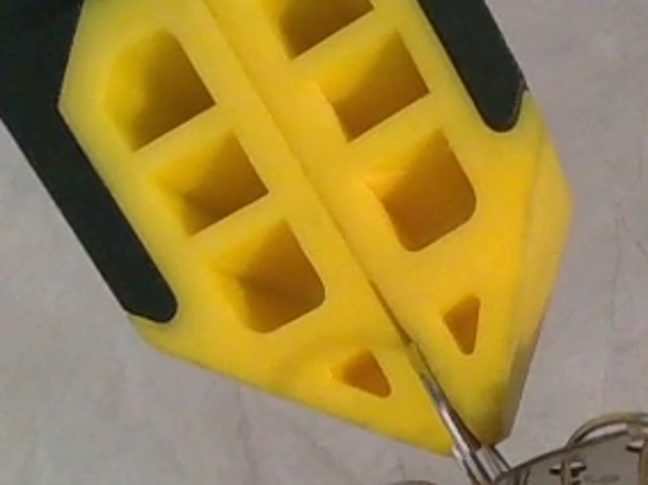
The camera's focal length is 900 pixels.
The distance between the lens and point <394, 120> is 3.7 inches.
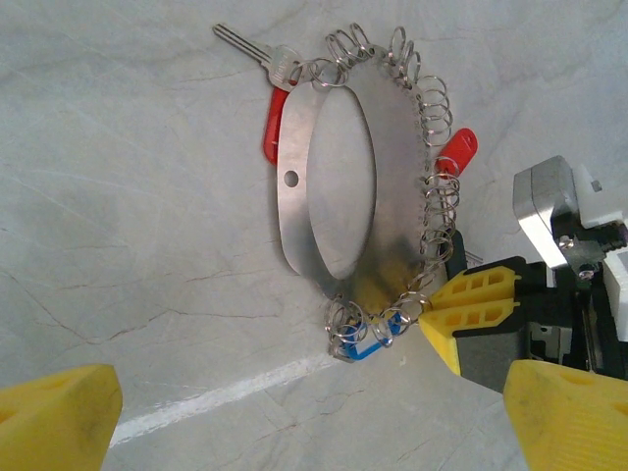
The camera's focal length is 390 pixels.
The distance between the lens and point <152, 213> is 7.1 inches.
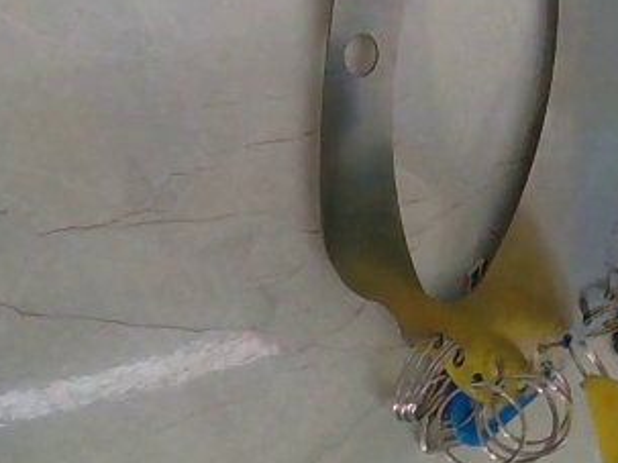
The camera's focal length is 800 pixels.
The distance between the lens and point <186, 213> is 6.4 inches.
